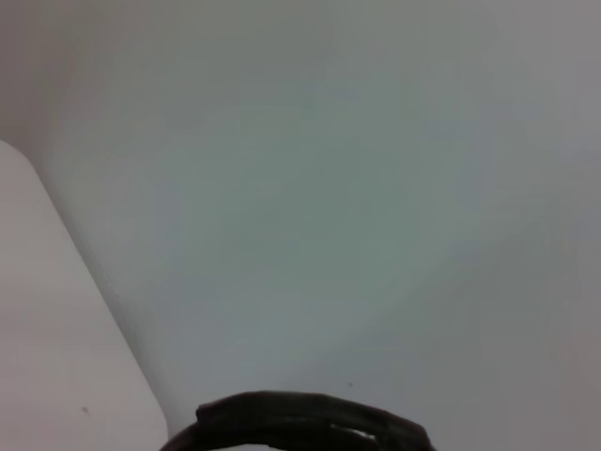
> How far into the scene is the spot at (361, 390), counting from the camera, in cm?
About 45.9 centimeters from the camera.
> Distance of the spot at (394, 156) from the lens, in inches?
Maybe 19.5 inches.
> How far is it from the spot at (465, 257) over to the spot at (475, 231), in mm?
I'd say 23 millimeters.
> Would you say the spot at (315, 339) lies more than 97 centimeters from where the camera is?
no
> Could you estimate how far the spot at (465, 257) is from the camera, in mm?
That's 451 millimeters.
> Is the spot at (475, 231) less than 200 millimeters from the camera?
no
